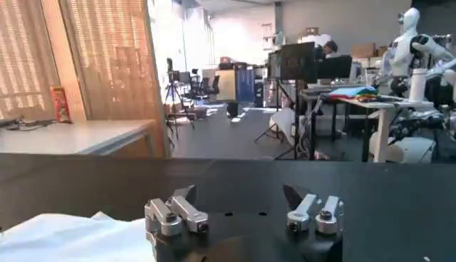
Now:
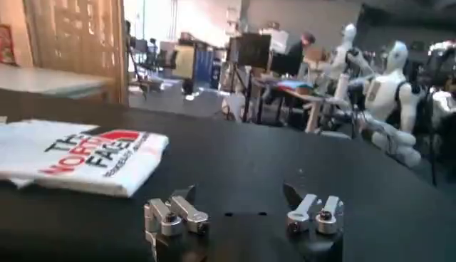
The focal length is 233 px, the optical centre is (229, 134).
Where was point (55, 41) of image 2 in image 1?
[103, 92]
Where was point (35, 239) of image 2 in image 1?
out of view
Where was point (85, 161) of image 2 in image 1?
out of view
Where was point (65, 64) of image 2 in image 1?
[113, 112]
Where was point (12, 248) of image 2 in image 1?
out of view
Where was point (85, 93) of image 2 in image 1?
[127, 141]
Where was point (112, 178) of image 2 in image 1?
out of view
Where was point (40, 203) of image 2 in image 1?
out of view
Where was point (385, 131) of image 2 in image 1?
out of view
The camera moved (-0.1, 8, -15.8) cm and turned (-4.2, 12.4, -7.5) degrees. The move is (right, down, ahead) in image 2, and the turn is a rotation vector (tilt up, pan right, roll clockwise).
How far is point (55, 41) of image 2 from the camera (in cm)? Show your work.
In image 1: (103, 92)
Lens distortion: small
Corrected for the turn = (103, 92) rotated by (4.2, -12.4, 7.5) degrees = (34, 43)
Parallax in x = 34 − 55 = -21 px
Pixels from centre = 34 − 229 = -195 px
Depth = (focal length × move right − pixels from centre × move ahead) ÷ parallax = (233 × (-0.1) − (-195) × (-15.8)) ÷ (-21) = (-23.3 − 3081) ÷ (-21) = -3104.3 ÷ (-21) = 147.8 cm
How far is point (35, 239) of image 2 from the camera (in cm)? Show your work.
In image 1: out of view, so can't triangulate
Depth ≈ 23.6 cm
